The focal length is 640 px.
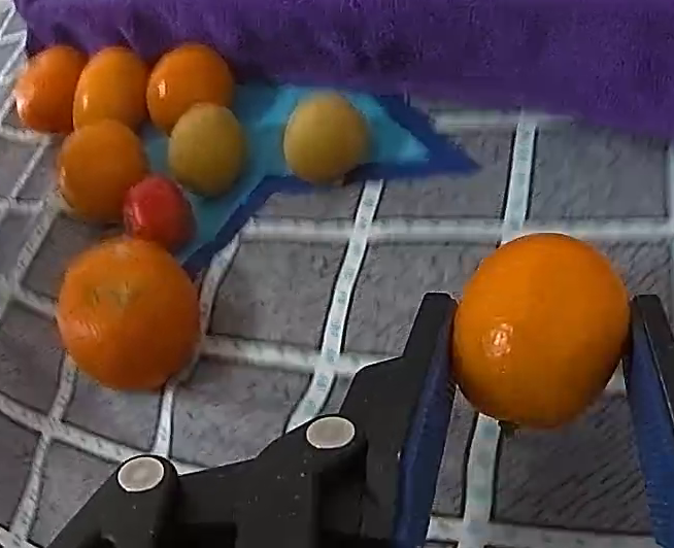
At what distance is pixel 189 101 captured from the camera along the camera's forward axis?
0.206 metres

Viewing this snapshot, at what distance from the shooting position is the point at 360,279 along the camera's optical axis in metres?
0.167

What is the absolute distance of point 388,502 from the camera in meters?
0.074

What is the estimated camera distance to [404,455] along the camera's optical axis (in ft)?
0.259

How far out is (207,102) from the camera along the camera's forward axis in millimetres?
208

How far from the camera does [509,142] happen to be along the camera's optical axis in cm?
17.3

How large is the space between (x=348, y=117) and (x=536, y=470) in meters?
0.108

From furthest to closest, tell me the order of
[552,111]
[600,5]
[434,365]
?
1. [552,111]
2. [600,5]
3. [434,365]

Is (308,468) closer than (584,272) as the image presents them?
Yes

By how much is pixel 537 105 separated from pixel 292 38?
8.4 cm

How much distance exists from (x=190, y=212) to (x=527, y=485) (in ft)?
0.402

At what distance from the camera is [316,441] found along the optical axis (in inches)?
3.25

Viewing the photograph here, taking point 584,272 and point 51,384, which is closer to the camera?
point 584,272

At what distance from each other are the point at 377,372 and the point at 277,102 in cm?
14.5

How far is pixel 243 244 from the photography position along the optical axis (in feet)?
0.621

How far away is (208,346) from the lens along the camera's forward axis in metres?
0.173

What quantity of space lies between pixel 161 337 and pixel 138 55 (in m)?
0.128

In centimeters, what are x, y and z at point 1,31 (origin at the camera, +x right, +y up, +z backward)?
(-23.1, 13.7, -35.4)

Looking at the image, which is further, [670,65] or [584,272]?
[670,65]

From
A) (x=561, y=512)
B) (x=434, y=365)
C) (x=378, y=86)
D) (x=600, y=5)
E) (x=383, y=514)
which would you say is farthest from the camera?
(x=378, y=86)

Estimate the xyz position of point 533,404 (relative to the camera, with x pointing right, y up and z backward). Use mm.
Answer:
(30, -22, -98)

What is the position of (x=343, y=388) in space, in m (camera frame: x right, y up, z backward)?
(0.001, -0.027, -0.152)
